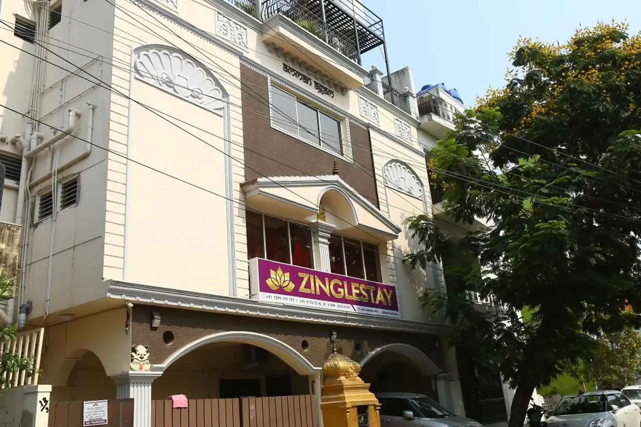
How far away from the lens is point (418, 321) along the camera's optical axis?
17694 millimetres

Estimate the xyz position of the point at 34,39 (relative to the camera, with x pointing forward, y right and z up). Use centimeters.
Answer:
(1424, -676, 413)

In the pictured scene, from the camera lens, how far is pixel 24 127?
43.8 ft

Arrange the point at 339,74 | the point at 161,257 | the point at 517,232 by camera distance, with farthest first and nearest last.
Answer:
the point at 339,74 → the point at 517,232 → the point at 161,257

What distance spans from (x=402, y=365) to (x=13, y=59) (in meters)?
13.5

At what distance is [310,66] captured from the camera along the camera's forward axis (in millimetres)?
17154

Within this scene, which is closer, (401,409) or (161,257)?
(161,257)

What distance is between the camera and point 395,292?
56.6 feet

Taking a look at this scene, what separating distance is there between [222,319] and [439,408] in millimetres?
6633

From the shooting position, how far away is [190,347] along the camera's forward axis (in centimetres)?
1122

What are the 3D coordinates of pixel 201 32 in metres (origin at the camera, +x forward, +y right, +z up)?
(13.83, -2.71, 4.13)

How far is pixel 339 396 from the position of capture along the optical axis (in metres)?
12.8

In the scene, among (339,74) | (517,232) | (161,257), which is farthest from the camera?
(339,74)

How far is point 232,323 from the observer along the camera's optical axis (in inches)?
484

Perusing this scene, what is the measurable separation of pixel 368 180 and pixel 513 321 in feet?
18.3

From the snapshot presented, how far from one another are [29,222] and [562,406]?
13980 mm

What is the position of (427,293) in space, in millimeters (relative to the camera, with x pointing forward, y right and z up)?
(17940, 3061, -2303)

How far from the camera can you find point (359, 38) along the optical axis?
20994 mm

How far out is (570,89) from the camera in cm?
1641

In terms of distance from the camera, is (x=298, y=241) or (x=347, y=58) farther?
(x=347, y=58)

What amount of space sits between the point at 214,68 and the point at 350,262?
255 inches

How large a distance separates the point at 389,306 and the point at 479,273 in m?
2.58
